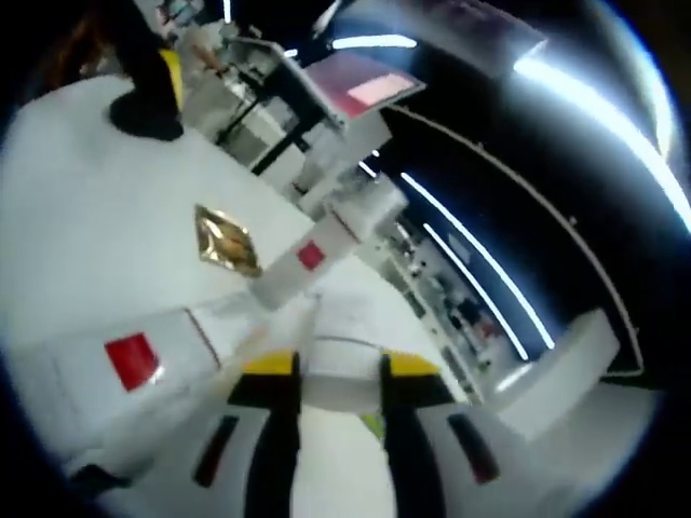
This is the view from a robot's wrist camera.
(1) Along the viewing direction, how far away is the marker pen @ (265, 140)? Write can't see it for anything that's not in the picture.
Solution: can't see it
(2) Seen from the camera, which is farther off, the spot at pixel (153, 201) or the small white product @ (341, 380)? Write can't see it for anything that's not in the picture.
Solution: the spot at pixel (153, 201)
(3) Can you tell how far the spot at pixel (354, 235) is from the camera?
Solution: about 14.7cm
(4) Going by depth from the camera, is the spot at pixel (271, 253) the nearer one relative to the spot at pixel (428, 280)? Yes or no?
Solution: yes
